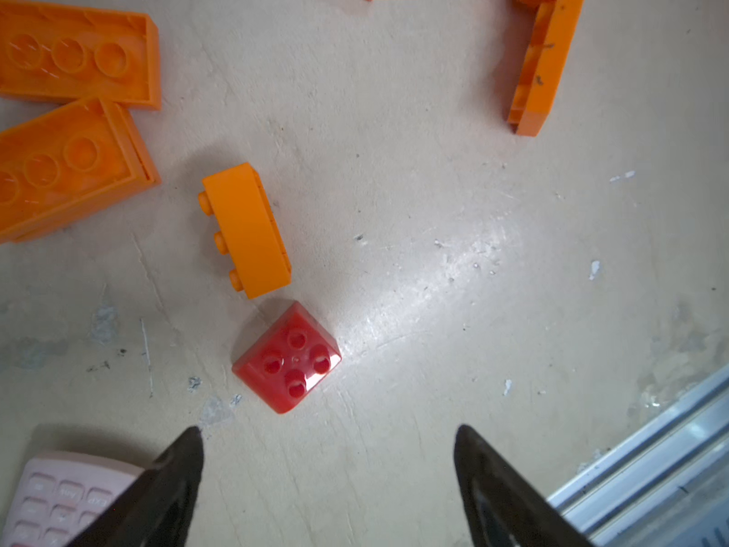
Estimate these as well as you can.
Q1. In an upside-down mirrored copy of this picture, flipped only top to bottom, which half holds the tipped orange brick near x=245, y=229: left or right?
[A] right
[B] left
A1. B

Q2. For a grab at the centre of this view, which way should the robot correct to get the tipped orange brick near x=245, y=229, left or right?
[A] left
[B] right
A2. A

